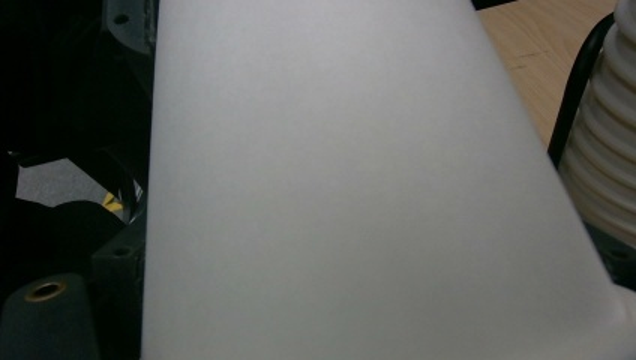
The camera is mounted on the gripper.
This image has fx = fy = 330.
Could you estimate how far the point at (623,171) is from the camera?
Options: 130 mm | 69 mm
130 mm

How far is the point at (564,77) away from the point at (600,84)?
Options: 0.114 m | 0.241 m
0.241 m

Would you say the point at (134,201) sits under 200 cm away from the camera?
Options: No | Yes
Yes

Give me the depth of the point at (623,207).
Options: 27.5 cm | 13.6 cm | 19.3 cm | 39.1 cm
13.6 cm

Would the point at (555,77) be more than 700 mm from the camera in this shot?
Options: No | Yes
No

